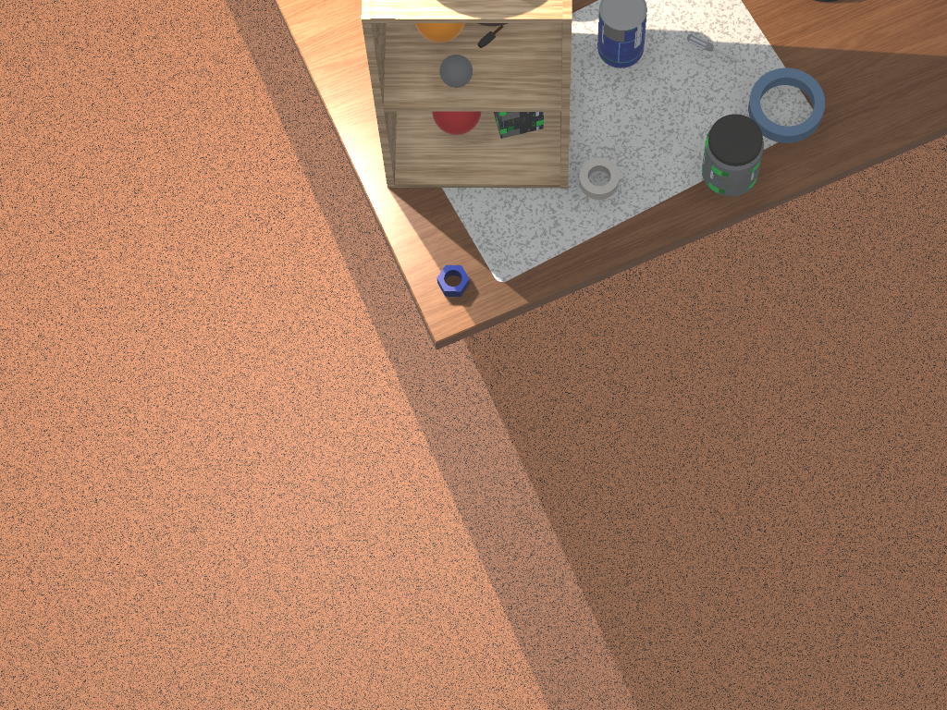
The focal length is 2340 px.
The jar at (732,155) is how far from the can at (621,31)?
24 cm

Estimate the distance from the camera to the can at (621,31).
322 cm

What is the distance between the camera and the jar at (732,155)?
315 cm

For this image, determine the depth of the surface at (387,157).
318 cm

